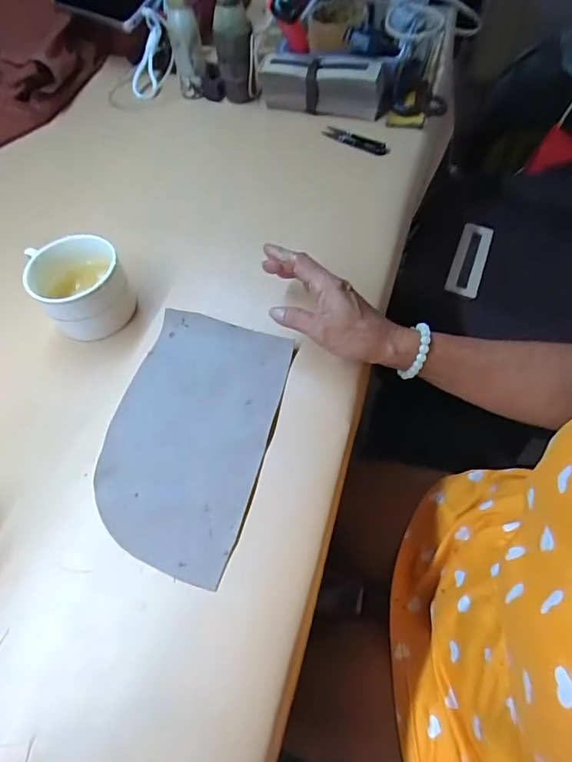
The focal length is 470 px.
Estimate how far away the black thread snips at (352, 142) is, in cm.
59.9
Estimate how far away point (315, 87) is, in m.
0.593
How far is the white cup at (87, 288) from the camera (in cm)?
46.1
